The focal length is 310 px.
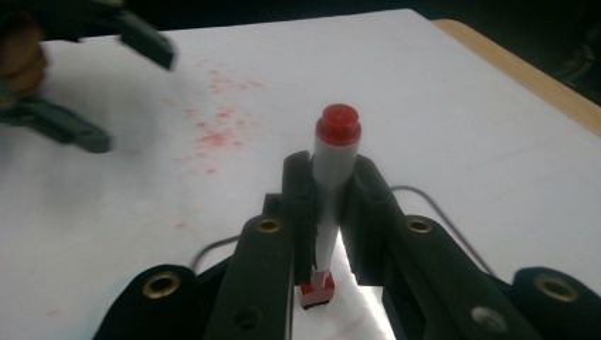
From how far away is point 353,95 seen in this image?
0.949 feet

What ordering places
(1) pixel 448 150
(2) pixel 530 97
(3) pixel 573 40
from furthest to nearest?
1. (3) pixel 573 40
2. (2) pixel 530 97
3. (1) pixel 448 150

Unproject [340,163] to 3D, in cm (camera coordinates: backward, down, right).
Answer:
(-8.3, -0.2, 1.1)

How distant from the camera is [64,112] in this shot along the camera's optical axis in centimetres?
16.1

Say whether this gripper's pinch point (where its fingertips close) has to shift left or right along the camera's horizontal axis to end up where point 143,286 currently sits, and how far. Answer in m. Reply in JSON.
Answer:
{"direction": "left", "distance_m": 0.038}

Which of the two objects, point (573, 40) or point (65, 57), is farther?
point (573, 40)

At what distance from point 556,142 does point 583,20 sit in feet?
5.109

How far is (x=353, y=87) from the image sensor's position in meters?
0.299

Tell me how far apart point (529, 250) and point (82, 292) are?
0.259 m

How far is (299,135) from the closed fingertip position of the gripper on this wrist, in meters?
0.138

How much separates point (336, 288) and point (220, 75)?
22.1 cm

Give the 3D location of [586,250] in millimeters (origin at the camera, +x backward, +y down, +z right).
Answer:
(-198, 52, 185)

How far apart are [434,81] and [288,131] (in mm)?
177

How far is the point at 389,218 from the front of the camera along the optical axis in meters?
0.076

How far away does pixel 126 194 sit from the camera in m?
0.195

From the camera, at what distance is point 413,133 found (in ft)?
0.856

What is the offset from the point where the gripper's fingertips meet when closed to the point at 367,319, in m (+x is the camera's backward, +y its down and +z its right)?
(-0.042, 0.069, 0.025)

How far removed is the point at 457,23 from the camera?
0.471 meters

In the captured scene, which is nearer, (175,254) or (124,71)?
(175,254)

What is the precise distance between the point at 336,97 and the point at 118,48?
223mm

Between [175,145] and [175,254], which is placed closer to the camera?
[175,254]

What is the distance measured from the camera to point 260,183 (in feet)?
0.692

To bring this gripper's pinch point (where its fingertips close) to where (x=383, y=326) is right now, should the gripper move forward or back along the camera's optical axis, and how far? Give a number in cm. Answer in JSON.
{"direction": "forward", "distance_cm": 4.1}

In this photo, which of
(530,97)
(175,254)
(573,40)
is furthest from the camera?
(573,40)

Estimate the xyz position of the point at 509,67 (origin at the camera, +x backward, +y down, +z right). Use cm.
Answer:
(-38.9, -13.1, 26.7)

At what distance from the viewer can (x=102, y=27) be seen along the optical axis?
0.192 meters

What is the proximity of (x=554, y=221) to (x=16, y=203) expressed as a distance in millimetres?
349
